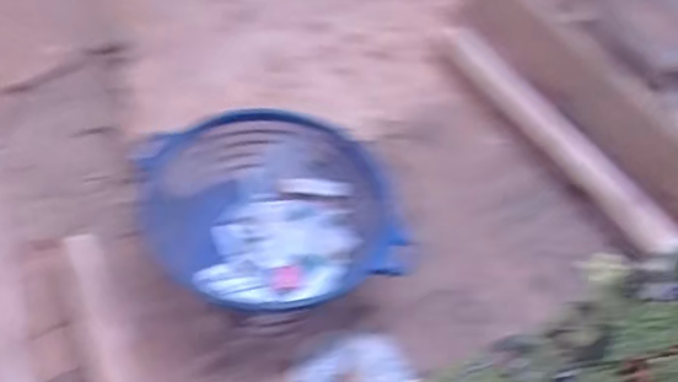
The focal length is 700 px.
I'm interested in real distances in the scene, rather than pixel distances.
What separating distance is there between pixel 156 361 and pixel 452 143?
47.0 centimetres

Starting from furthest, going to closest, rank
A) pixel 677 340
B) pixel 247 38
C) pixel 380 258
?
pixel 247 38 → pixel 380 258 → pixel 677 340

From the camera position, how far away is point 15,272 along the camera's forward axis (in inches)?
28.50

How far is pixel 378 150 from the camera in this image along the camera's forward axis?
0.88 metres

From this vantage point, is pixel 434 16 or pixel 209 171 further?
pixel 434 16

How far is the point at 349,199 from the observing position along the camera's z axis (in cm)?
80.1

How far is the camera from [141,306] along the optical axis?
0.71 m

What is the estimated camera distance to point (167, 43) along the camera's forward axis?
98.4cm

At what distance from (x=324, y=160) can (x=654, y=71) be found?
0.44 meters

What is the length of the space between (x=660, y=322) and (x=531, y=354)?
162 mm

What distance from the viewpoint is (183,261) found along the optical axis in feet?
2.49

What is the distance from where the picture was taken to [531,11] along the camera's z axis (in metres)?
1.03

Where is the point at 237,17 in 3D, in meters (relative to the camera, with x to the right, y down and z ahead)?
(-0.149, -0.246, 1.053)

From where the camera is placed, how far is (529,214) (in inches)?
33.51

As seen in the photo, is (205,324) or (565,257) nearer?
(205,324)

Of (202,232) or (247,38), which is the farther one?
(247,38)

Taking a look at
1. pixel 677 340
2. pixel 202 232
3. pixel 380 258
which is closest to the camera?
pixel 677 340

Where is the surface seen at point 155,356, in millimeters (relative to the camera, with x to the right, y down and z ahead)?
(-185, 167, 683)

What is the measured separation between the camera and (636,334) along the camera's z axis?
0.31 meters

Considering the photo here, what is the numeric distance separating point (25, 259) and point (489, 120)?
599mm

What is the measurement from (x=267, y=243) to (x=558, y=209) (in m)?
0.35

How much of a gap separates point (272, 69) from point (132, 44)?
0.19 meters

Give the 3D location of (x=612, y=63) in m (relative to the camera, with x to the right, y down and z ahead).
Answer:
(0.352, -0.161, 0.967)
